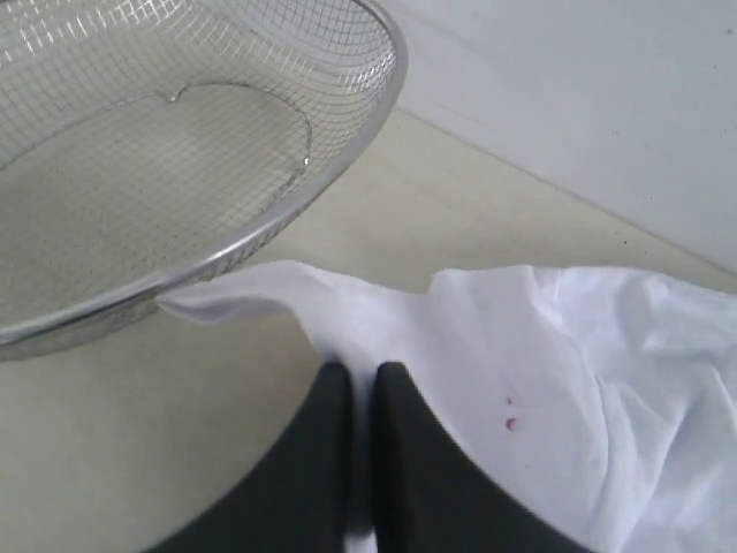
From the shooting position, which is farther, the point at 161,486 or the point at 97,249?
the point at 97,249

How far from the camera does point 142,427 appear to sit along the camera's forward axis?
0.216 m

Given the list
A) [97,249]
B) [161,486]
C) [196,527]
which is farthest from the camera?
[97,249]

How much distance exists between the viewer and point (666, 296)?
261 mm

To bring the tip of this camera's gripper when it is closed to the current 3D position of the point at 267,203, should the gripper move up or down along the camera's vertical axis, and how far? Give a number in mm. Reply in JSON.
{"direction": "up", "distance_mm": 58}

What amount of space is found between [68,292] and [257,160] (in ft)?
0.411

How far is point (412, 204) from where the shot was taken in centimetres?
32.2

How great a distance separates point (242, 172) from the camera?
0.323 metres

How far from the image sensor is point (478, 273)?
26.3cm

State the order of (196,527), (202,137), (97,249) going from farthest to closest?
(202,137) > (97,249) > (196,527)

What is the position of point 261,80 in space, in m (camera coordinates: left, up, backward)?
(0.071, 0.118, -0.390)

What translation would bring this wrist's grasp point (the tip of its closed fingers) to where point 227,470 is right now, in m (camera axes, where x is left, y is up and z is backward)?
(0.049, -0.048, -0.088)

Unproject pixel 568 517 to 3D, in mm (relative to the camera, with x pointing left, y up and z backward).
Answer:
(-69, -91, -196)

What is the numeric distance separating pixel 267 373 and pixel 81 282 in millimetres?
97

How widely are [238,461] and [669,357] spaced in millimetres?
184

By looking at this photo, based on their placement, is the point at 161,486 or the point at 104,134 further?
the point at 104,134

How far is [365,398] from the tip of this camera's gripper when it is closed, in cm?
1.4

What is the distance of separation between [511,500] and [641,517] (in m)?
0.167

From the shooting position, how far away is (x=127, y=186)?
1.003ft

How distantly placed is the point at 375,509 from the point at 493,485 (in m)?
0.035

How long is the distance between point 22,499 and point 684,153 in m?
0.326

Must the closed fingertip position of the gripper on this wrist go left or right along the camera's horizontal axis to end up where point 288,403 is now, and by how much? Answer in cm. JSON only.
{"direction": "left", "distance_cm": 3.0}

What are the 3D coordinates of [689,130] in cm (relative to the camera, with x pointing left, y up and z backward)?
(-16.2, 6.1, -28.6)

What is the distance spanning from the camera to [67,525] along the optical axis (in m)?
0.191

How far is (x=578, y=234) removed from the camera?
1.046 feet

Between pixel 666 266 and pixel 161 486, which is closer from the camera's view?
pixel 161 486

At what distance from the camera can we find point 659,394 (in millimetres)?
235
